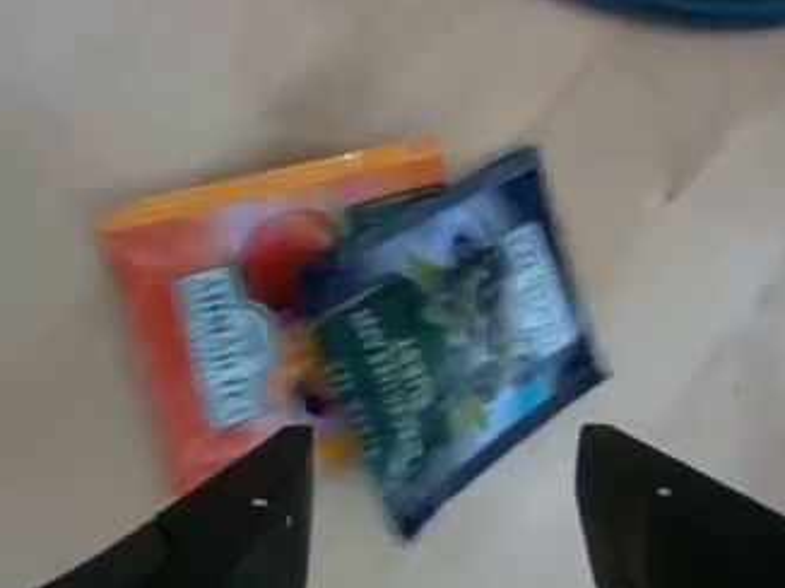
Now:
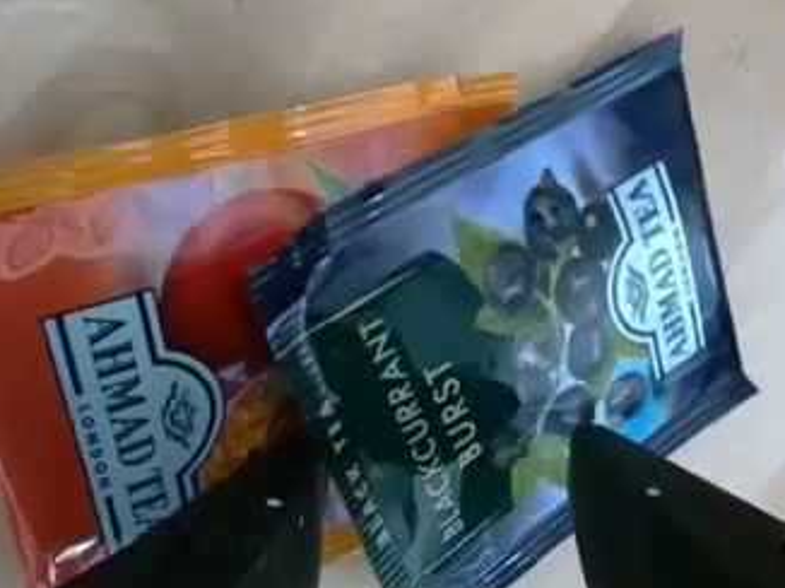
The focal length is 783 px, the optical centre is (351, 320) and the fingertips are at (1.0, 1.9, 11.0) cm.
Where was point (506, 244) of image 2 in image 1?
[441, 268]
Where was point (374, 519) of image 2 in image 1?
[368, 438]
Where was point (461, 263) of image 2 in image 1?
[414, 279]
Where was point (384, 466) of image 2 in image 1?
[371, 404]
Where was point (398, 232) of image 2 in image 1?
[377, 258]
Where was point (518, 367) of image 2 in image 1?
[450, 346]
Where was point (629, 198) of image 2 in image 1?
[513, 243]
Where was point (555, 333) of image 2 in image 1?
[475, 325]
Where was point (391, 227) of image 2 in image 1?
[373, 255]
